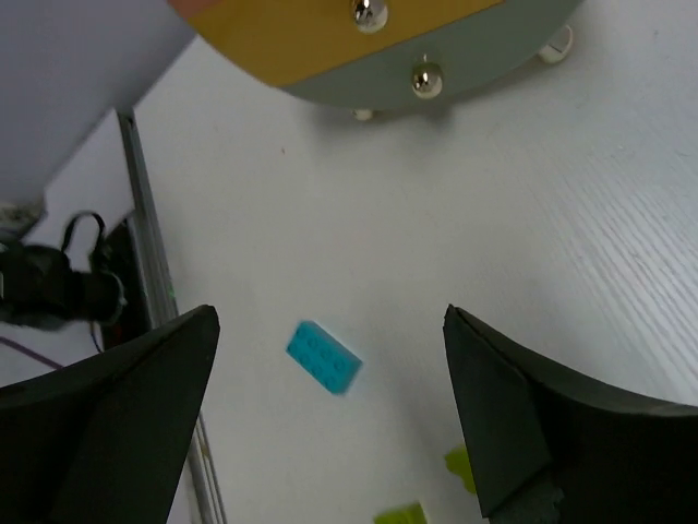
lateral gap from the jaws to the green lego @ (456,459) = 7.7 cm to the right
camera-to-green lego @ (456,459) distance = 28.1 cm
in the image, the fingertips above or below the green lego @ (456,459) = above
